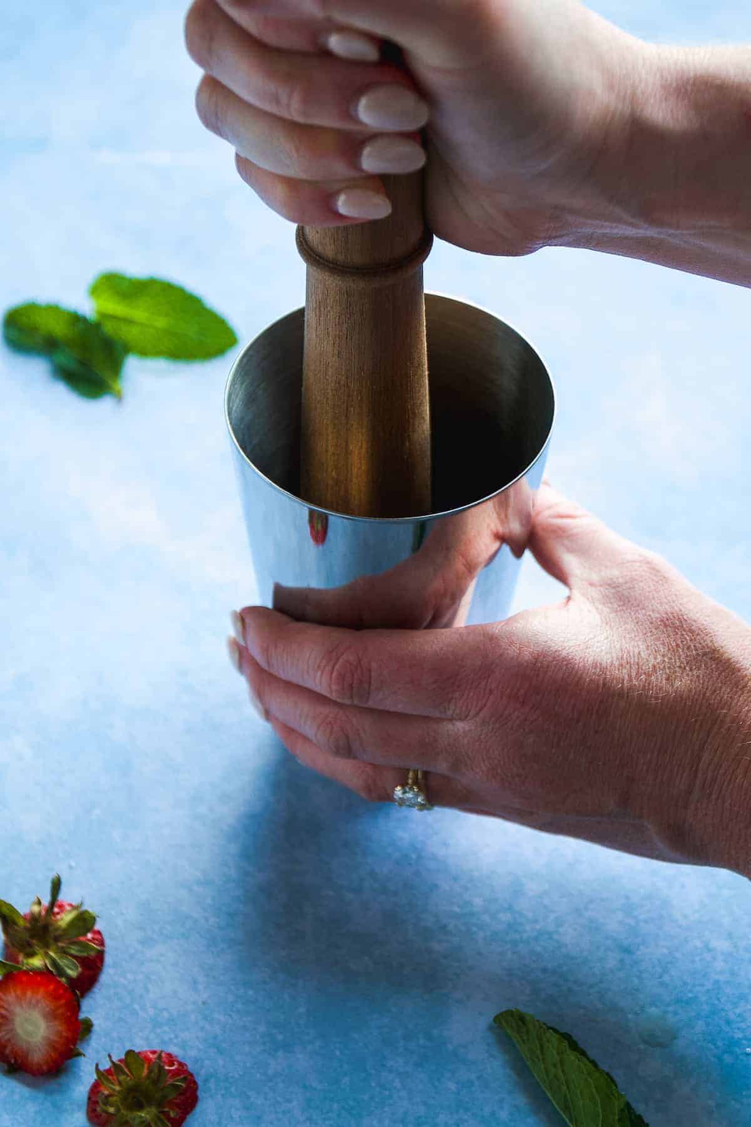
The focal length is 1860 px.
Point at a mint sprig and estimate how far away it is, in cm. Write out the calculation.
Position in the image: (159, 318)
Edge pixels: (89, 292), (232, 345)
Size in pixels = sqrt((232 - 89)**2 + (345 - 292)**2) = 153 px
True size ~ 5.5 cm
Depth = focal length * true size / size in pixels = 1860 * 5.5 / 153 = 66.9 cm
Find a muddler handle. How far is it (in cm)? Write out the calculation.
Position in the image: (368, 363)
Edge pixels: (362, 515), (385, 177)
Size in pixels = sqrt((385 - 362)**2 + (515 - 177)**2) = 339 px
True size ~ 8.6 cm
Depth = focal length * true size / size in pixels = 1860 * 8.6 / 339 = 47.2 cm
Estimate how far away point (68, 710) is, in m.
0.558
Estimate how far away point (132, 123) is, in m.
0.782
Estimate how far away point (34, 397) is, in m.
0.649
